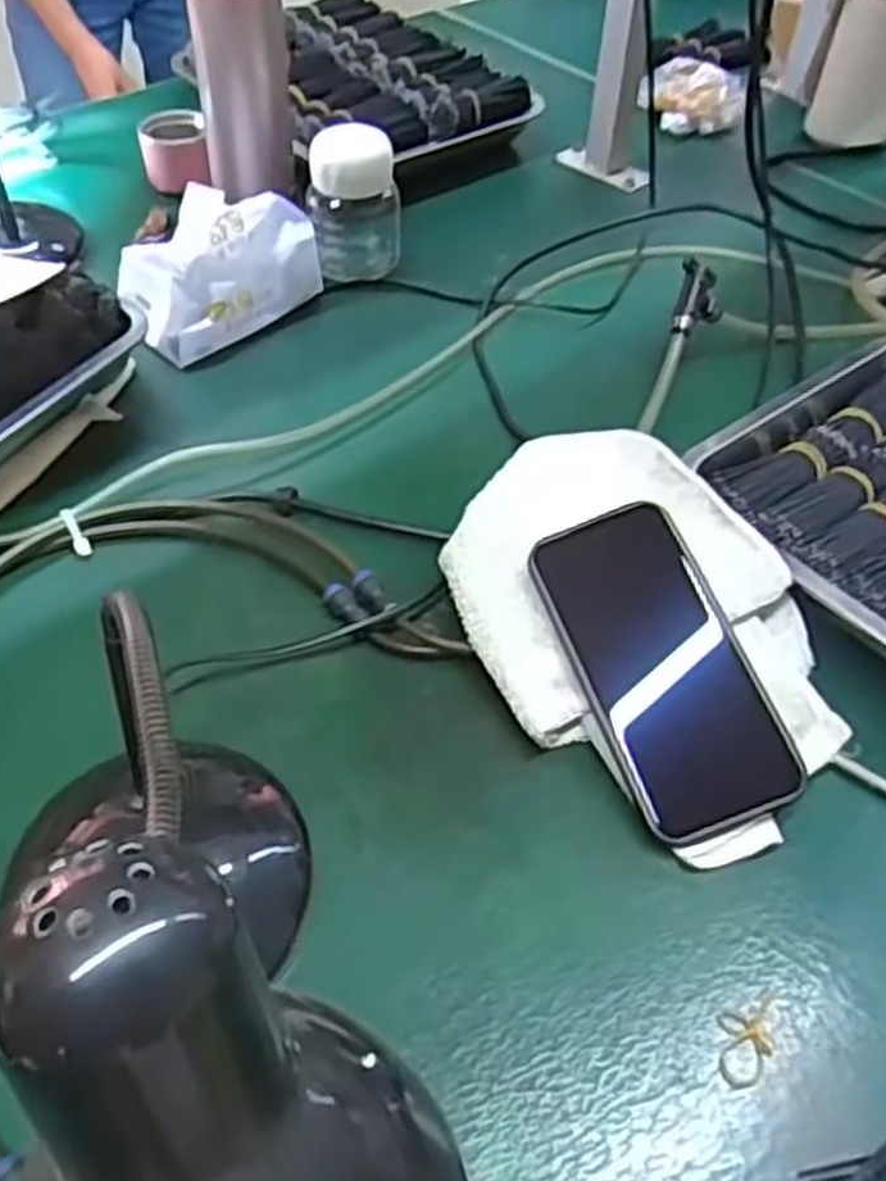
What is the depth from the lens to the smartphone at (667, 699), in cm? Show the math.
Opposite edges: (576, 526), (739, 830)
Real span across the line of sight ≈ 17.3 cm
Span in the image = √((739 − 576)² + (830 − 526)²) = 345 px
Focal length ≈ 980 px
Depth = focal length × real span / span in the image = 980 × 17.3 / 345 = 49.1 cm
